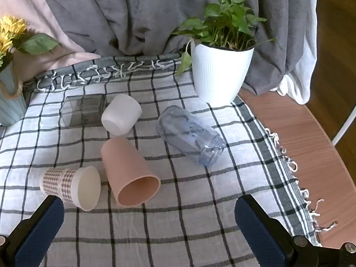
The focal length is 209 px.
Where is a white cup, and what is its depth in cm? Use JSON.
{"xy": [120, 114], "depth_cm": 40.1}
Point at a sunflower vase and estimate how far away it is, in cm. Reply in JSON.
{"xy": [3, 98], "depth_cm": 42.2}
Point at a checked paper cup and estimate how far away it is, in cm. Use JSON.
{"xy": [71, 185], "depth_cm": 29.5}
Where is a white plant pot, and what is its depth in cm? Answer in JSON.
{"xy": [220, 69], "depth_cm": 38.9}
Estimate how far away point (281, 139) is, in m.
0.40
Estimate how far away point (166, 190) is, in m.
0.35
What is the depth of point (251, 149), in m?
0.39
